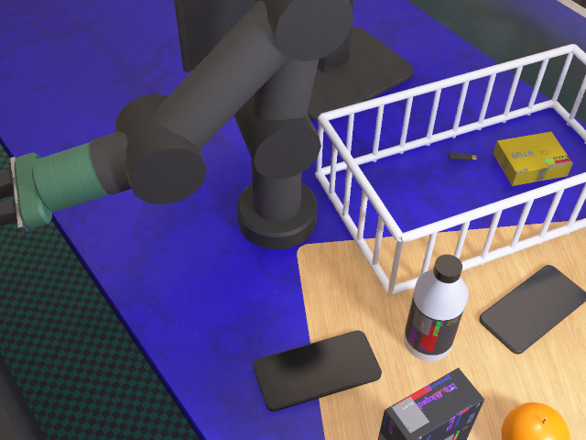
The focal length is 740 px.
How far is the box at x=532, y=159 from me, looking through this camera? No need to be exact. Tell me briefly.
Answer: The camera is 1090 millimetres from the box at x=532, y=159.
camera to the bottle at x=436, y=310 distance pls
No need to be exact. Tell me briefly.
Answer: Roughly 821 millimetres from the viewpoint.
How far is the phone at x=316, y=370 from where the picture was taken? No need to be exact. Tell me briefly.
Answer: Its depth is about 884 millimetres.
